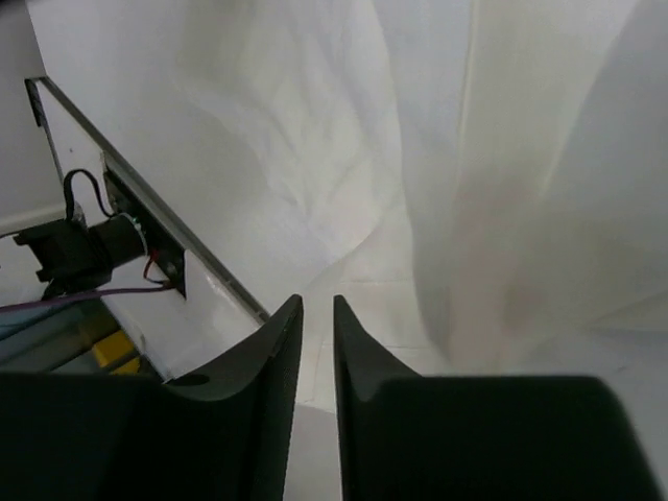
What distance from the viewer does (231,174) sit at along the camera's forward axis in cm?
35.6

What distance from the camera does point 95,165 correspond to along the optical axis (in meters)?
0.59

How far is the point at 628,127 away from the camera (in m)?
0.15

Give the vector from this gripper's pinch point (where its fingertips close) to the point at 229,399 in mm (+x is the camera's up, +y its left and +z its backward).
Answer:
(-1, 7, 98)

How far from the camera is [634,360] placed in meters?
0.18

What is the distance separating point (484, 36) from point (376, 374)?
154 mm

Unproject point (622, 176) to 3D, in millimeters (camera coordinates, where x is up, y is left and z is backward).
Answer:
(31, -112, -156)

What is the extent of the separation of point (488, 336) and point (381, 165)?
4.65 inches

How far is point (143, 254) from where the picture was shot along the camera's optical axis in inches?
22.01

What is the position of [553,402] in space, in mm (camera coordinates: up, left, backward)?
(-12, -17, -32)

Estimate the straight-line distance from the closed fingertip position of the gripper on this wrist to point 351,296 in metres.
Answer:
0.17

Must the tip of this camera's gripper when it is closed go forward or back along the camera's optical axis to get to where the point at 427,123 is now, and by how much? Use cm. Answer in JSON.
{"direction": "forward", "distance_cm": 5.5}

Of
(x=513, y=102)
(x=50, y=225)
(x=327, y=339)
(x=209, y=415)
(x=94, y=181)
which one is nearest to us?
(x=209, y=415)

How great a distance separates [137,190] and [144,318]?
39.5cm

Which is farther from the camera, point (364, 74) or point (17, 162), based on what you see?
point (17, 162)

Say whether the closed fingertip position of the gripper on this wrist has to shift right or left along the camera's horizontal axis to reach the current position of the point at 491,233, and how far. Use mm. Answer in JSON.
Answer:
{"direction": "right", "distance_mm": 86}

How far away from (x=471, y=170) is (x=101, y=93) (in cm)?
46.5

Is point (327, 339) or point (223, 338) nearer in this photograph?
point (327, 339)

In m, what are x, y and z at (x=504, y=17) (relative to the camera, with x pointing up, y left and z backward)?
(0.095, -0.067, -0.160)

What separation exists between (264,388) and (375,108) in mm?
186

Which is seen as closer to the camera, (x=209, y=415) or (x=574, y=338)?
(x=209, y=415)

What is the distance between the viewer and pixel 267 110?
0.28 m

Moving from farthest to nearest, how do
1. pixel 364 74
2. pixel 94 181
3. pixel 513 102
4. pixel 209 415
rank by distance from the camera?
pixel 94 181 > pixel 364 74 > pixel 513 102 > pixel 209 415

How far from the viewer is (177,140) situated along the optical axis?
1.301 feet

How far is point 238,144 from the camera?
0.33 meters

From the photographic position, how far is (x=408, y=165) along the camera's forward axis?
0.22 metres

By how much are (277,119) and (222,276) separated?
23.7 centimetres
